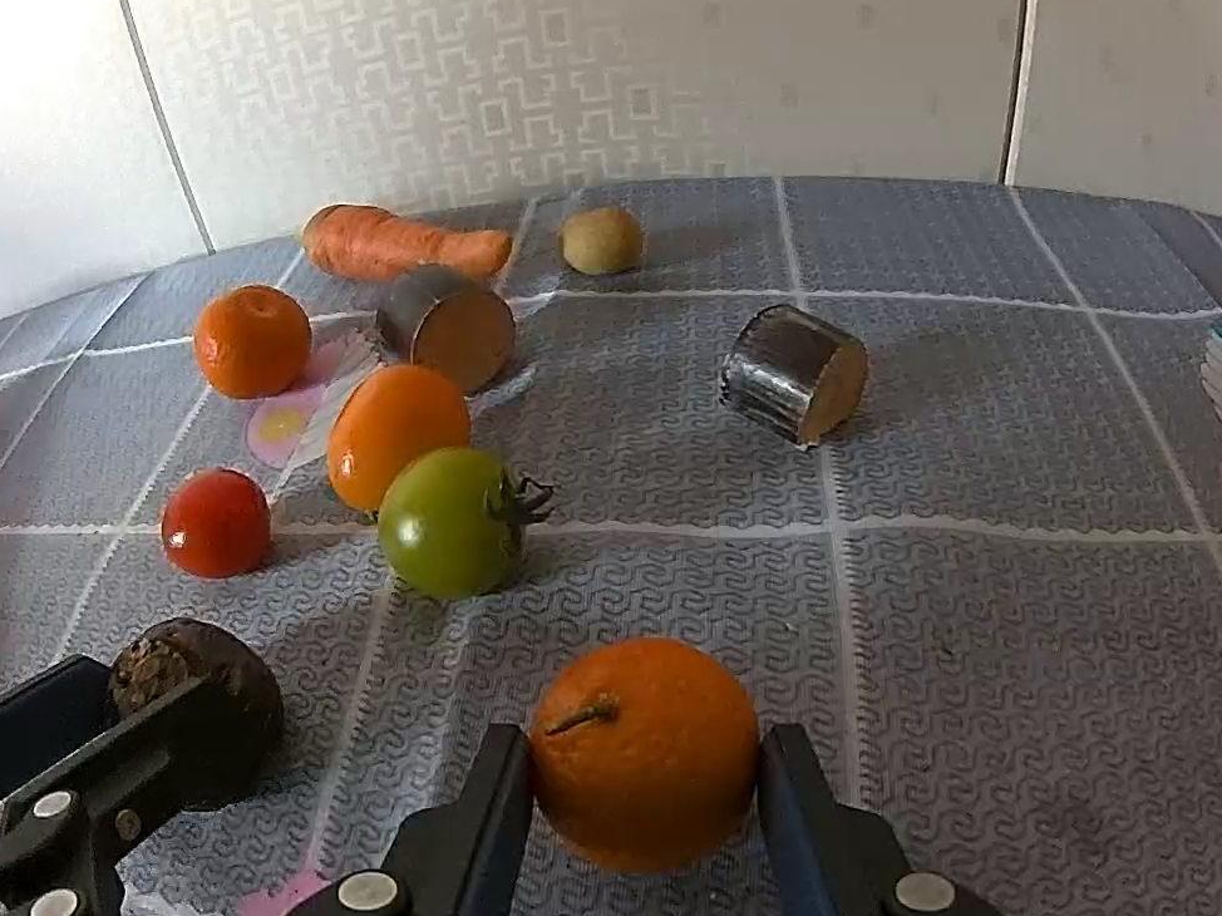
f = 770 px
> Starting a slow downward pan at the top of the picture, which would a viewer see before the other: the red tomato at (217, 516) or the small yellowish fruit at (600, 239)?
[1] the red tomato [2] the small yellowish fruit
2
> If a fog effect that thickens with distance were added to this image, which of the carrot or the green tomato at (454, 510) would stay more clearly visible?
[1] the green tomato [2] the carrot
1
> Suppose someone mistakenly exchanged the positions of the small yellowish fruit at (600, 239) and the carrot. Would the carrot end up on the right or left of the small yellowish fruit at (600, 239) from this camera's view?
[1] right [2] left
1
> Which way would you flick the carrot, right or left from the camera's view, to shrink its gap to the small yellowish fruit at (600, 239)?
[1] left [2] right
2
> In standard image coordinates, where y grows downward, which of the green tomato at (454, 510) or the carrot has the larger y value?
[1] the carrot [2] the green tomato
2
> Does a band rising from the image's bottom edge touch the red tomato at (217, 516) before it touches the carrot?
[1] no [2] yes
2
